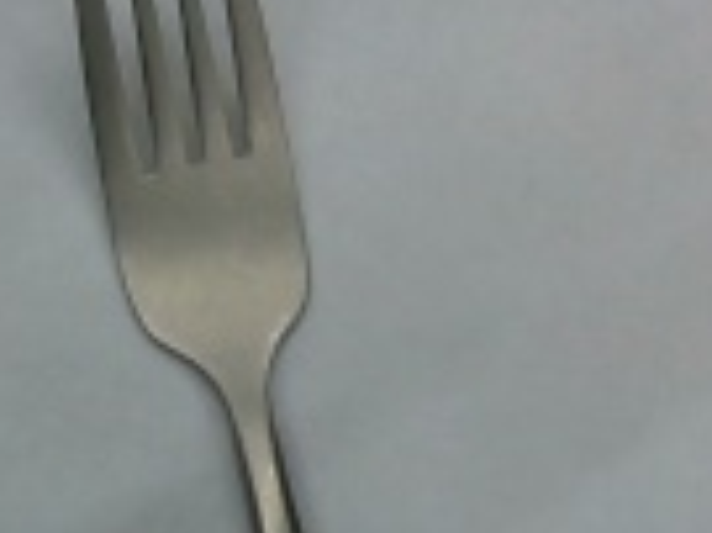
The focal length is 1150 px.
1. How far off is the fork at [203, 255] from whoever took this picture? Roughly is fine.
6 inches
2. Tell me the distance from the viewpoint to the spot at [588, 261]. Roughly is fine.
6 inches
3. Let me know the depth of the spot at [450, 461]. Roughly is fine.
6 inches
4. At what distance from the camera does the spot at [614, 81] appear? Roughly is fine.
6 inches
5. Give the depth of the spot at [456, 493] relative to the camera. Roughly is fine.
5 inches
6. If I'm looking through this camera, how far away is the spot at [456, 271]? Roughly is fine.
6 inches
